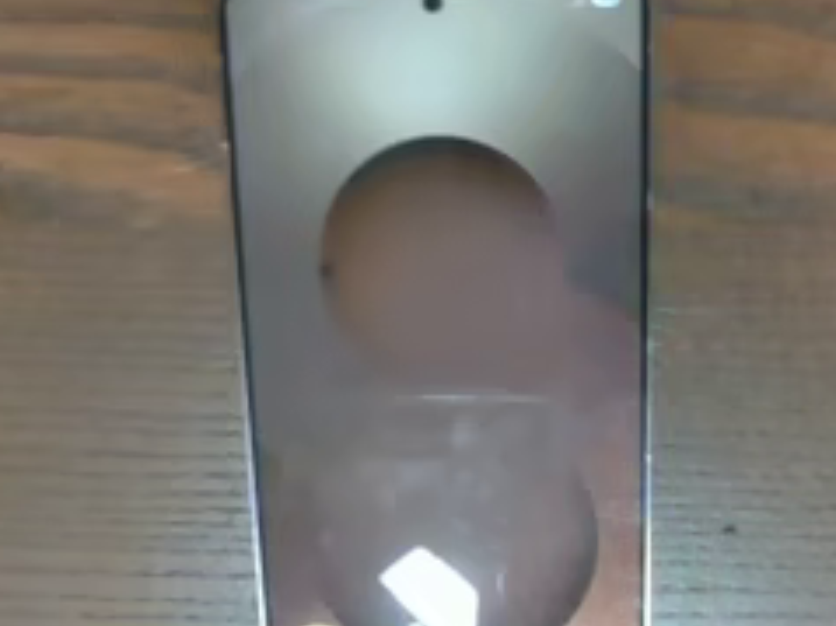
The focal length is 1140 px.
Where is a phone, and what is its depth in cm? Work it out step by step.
Pixel: (431, 89)
Edges: (246, 382), (645, 382)
Apparent span = 645 − 246 = 399 px
Real span ≈ 7.5 cm
Distance = focal length × real span / apparent span = 1140 × 7.5 / 399 = 21.4 cm
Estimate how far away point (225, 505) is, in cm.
22.9
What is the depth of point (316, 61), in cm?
20.1
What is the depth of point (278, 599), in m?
0.224
